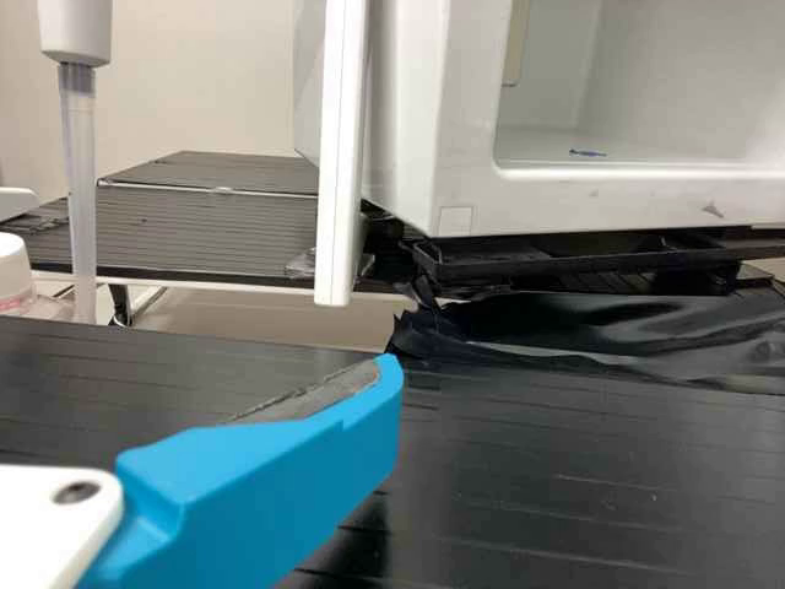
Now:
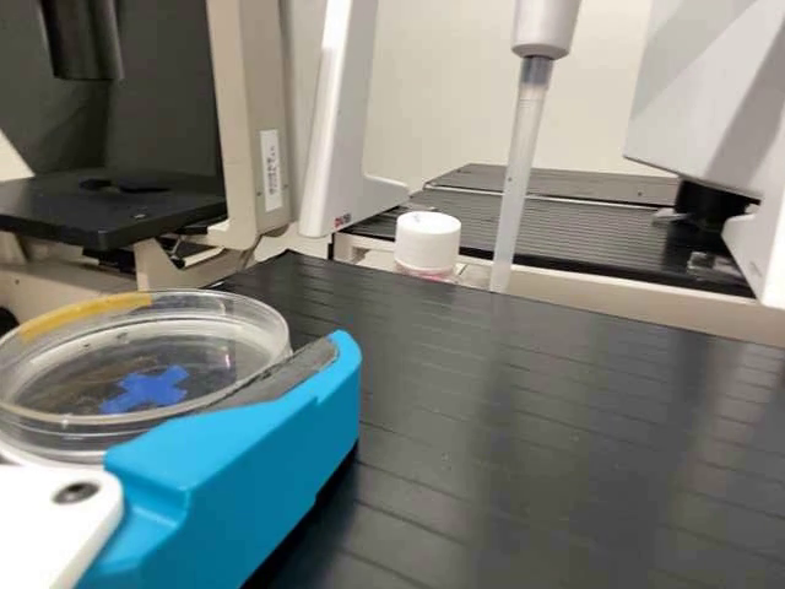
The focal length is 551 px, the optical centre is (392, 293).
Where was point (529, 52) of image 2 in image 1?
[60, 58]
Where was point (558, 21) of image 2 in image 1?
[82, 27]
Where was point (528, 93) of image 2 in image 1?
[71, 103]
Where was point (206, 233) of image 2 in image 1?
out of view
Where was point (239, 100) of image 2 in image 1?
out of view
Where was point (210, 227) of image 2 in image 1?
out of view
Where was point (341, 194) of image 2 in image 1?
out of view
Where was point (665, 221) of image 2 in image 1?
hidden
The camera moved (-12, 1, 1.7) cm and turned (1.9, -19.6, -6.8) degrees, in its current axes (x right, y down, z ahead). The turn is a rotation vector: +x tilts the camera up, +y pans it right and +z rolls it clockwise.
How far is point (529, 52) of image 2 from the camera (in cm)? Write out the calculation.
In image 1: (60, 58)
Lens distortion: small
Corrected for the turn = (60, 58) rotated by (-1.9, 19.6, 6.8) degrees = (306, 83)
Shift in x = 306 - 529 = -223 px
Pixels from centre = 306 - 392 = -86 px
Depth = (focal length × move right - pixels from centre × move ahead) / shift = (551 × (-12) - (-86) × 1.7) / (-223) = (-6612 - (-146.2)) / (-223) = -6465.8 / (-223) = 29.0 cm
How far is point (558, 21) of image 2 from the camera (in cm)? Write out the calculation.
In image 1: (82, 27)
Lens distortion: small
Corrected for the turn = (82, 27) rotated by (-1.9, 19.6, 6.8) degrees = (327, 56)
Shift in x = 327 - 558 = -231 px
Pixels from centre = 327 - 392 = -65 px
Depth = (focal length × move right - pixels from centre × move ahead) / shift = (551 × (-12) - (-65) × 1.7) / (-231) = (-6612 - (-110.5)) / (-231) = -6501.5 / (-231) = 28.1 cm
